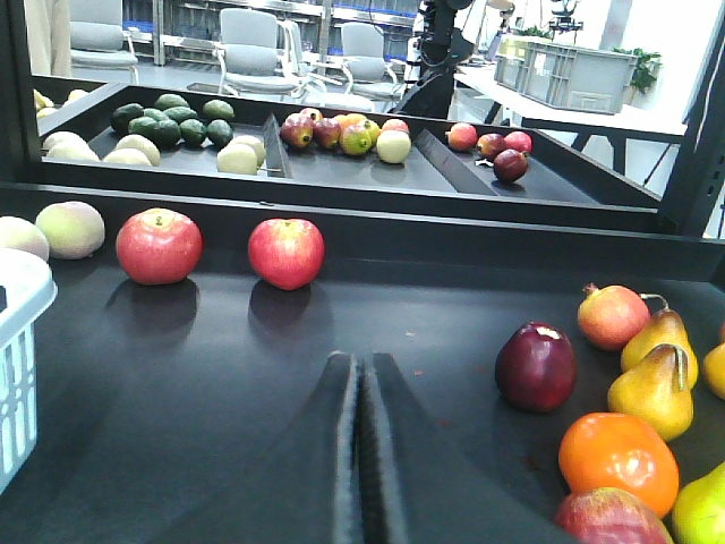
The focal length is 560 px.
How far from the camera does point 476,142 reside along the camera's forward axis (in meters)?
1.588

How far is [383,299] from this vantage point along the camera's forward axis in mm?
747

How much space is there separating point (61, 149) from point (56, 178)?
0.249 feet

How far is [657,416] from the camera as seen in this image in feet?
1.695

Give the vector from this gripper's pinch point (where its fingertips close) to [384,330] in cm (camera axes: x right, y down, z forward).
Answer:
(2.8, 6.1, 55.5)

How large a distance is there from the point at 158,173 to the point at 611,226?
0.784 metres

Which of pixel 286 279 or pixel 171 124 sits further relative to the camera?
pixel 171 124

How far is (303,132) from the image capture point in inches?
53.40

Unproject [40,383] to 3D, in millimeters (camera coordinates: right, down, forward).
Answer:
(-293, 117, 516)

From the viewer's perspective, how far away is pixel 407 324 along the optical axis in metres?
0.696

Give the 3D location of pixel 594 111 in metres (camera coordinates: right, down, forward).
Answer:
(0.917, -0.565, 2.222)

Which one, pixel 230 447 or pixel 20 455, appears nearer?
pixel 20 455

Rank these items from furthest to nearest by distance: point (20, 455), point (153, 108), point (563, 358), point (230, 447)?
point (153, 108) > point (563, 358) > point (230, 447) > point (20, 455)

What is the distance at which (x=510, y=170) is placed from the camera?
4.299ft

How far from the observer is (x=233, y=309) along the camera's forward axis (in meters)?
0.677

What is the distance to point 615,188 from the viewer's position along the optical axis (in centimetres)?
123.7

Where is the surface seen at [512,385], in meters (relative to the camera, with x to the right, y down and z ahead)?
(0.147, 0.128, 0.547)

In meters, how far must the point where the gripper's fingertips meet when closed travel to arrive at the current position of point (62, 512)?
0.379

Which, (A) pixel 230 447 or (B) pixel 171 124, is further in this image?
(B) pixel 171 124

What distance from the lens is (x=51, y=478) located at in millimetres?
422

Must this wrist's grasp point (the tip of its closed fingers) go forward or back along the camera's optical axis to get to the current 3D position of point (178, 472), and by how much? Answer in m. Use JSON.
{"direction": "forward", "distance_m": 0.322}

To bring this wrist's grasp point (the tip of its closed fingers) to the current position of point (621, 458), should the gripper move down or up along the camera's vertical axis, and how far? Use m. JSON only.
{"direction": "down", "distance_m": 0.126}

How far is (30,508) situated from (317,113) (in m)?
1.223

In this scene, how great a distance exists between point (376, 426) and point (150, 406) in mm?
473

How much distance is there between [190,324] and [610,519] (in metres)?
0.453

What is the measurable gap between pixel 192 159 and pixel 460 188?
582mm

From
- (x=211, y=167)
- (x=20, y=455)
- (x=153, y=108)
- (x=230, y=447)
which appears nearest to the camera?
(x=20, y=455)
